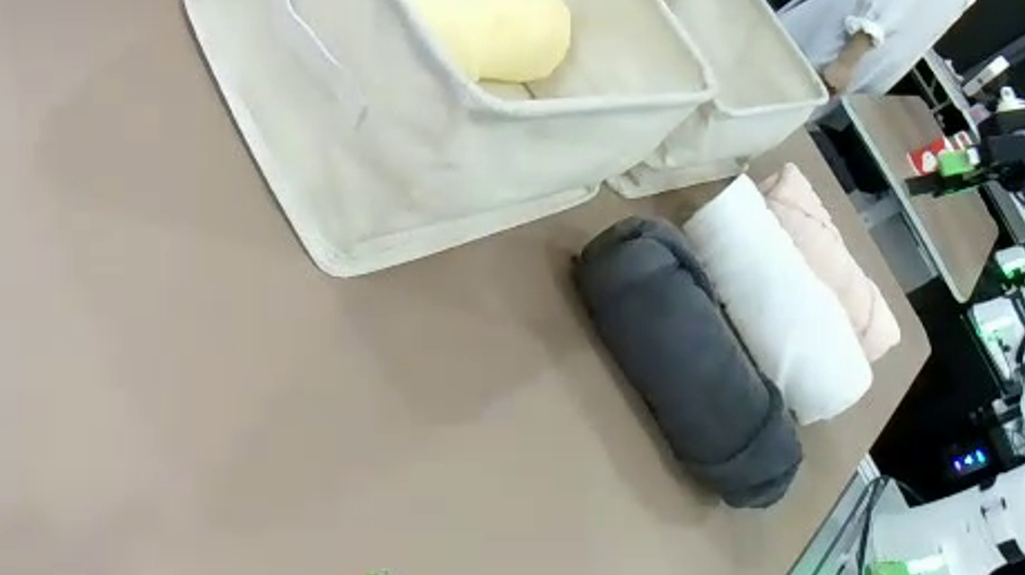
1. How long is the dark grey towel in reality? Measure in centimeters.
20.9 cm.
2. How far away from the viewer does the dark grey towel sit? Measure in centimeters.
50.8 cm.
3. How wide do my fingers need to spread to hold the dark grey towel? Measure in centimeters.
7.4 cm.
